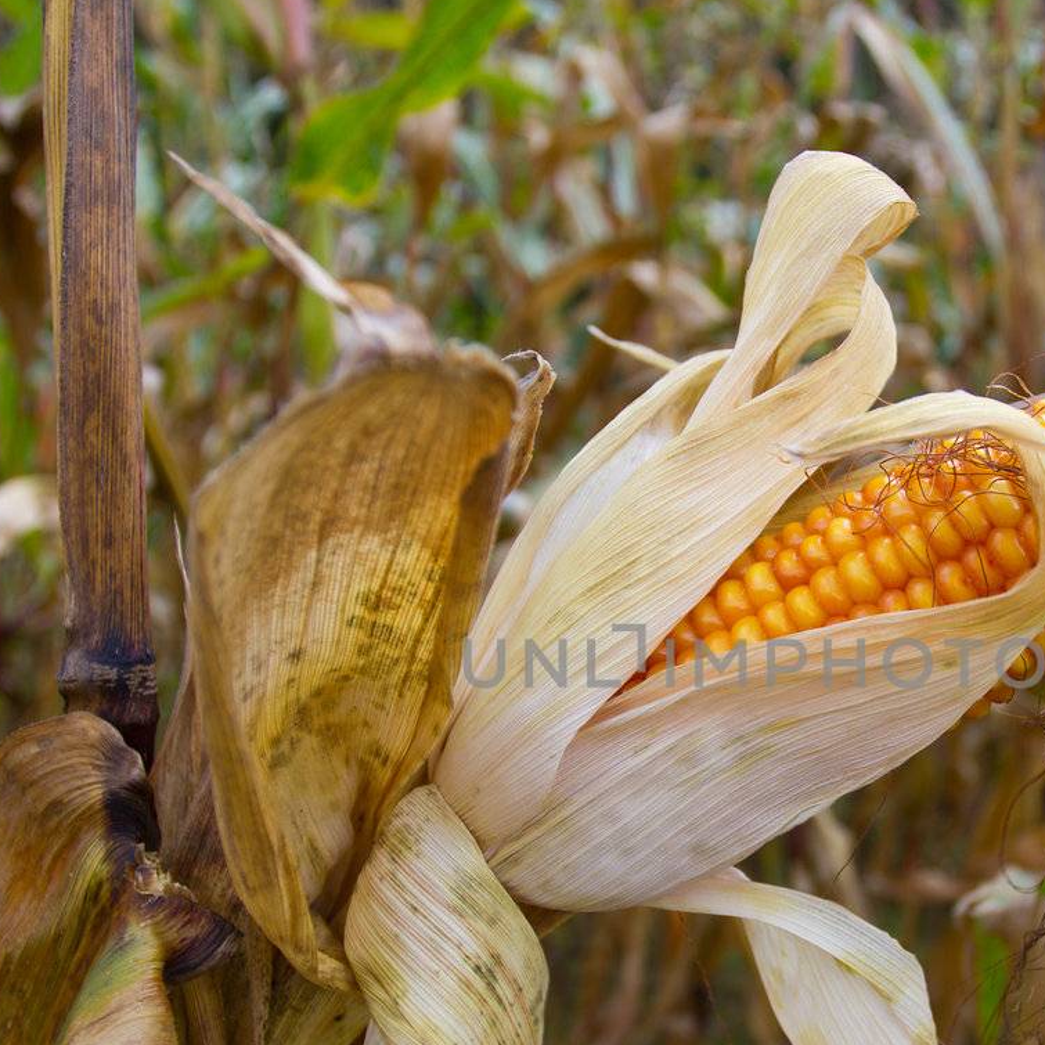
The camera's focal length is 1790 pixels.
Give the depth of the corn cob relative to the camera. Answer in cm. I'd estimate 34.4 cm.
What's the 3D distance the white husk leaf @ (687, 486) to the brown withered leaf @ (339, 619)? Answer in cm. 7.1 cm
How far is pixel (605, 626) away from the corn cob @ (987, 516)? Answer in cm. 7.6 cm
